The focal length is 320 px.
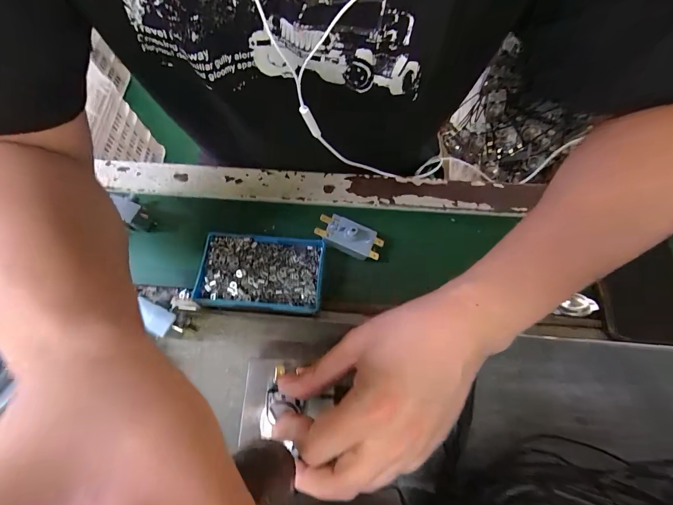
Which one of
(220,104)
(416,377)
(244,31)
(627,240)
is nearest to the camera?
(416,377)

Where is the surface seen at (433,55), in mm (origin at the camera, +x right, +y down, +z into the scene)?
(69, -140, 231)

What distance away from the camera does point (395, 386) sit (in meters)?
0.174

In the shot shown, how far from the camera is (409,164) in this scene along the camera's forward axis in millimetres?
427

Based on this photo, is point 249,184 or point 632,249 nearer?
point 632,249

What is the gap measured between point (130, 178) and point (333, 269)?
24.9cm

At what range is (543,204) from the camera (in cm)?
23.1

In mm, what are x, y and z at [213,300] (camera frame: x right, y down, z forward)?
(-113, 44, 297)

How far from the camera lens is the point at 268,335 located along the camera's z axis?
0.938ft

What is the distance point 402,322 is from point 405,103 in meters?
0.337

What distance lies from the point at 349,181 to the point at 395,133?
13.3cm

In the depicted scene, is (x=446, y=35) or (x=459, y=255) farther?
(x=459, y=255)

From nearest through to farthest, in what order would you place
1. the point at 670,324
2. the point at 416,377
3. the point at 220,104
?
the point at 416,377
the point at 220,104
the point at 670,324

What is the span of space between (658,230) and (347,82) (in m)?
0.232

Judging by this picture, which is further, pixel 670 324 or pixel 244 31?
pixel 670 324

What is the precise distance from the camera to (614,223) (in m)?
0.212

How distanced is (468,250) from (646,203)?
16.2 cm

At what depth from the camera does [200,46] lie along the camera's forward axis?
0.223 m

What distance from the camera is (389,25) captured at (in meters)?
0.213

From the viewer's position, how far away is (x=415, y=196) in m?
0.347

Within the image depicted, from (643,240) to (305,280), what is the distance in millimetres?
246

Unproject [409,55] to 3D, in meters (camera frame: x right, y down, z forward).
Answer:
(0.051, -0.138, 0.228)

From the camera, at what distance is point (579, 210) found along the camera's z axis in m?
0.223
